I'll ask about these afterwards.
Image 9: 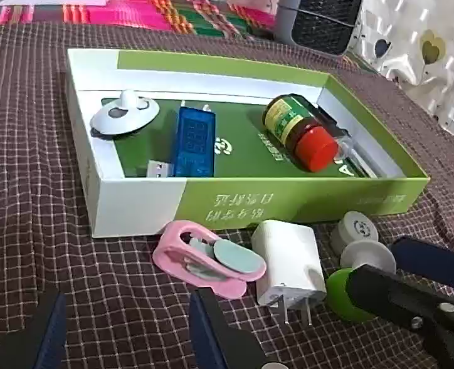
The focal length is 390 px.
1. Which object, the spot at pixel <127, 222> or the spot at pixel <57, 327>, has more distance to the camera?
The spot at pixel <127, 222>
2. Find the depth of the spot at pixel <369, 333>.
19.0 centimetres
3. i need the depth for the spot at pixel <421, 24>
72.5 centimetres
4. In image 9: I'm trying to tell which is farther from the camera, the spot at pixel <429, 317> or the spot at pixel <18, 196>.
The spot at pixel <18, 196>
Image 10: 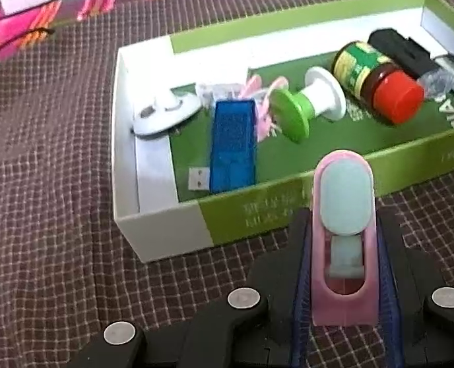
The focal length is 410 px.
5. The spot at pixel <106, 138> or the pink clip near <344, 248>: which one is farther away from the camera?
The spot at pixel <106, 138>
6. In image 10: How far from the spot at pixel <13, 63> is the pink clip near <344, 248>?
31.2 centimetres
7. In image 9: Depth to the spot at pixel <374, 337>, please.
18.9 centimetres
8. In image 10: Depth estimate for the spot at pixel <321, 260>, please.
10.2 centimetres
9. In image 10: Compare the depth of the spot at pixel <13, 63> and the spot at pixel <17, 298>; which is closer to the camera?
The spot at pixel <17, 298>
